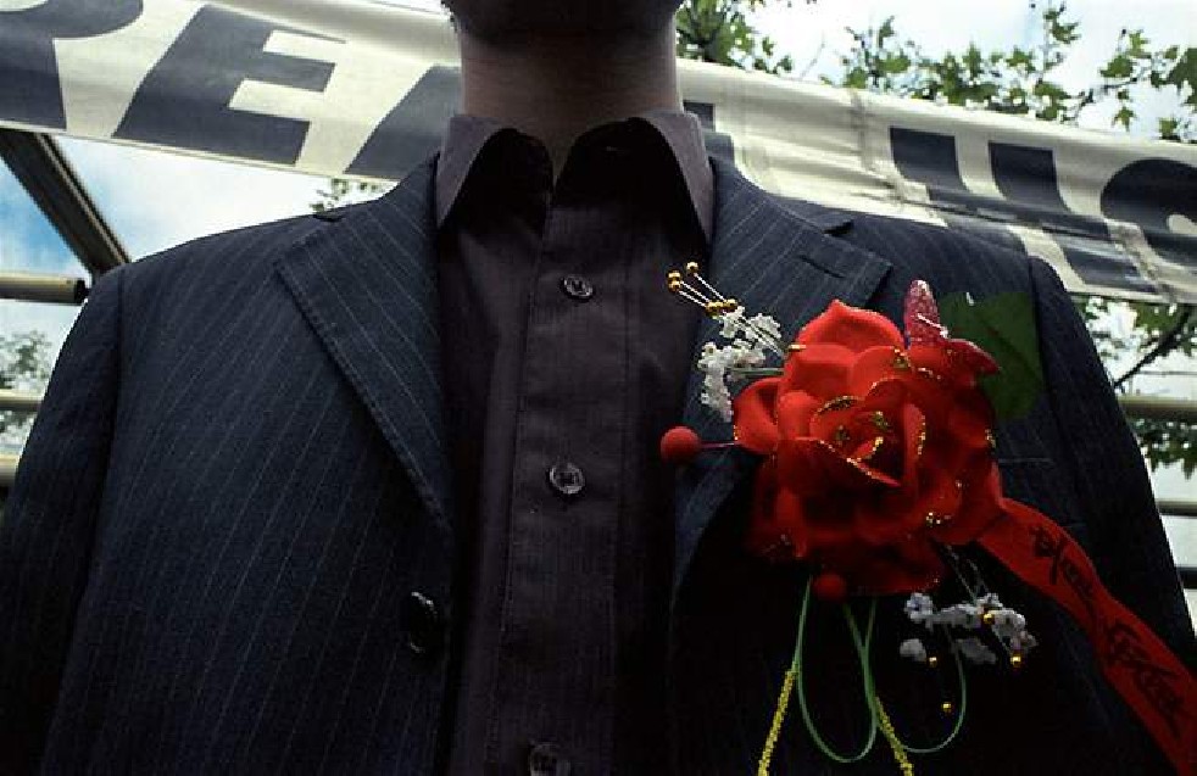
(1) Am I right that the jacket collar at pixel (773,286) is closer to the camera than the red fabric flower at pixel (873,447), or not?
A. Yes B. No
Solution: B
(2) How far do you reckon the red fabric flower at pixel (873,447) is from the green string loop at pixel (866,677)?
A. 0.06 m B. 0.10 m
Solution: B
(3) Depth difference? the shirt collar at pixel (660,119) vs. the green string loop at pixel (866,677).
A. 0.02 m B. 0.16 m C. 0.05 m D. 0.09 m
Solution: B
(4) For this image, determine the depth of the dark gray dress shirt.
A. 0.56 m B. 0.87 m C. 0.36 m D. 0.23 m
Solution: B
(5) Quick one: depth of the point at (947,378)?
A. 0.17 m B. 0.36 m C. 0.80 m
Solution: C
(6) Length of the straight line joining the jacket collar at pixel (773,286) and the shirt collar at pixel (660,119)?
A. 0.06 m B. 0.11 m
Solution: B
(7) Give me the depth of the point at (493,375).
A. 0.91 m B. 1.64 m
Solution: A
